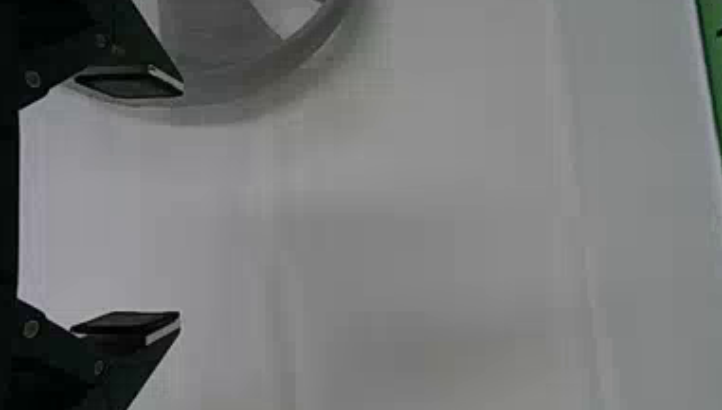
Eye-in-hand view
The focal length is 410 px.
[request] Depth to the wheel at <211, 29>, please. Answer in mm.
[reply] 304 mm
[request] i need the depth for pixel <484, 207>
Answer in mm.
[reply] 359 mm
[request] Measure the straight-line distance from the wheel at <211, 29> to pixel <484, 207>. Answer in mm.
[reply] 263 mm
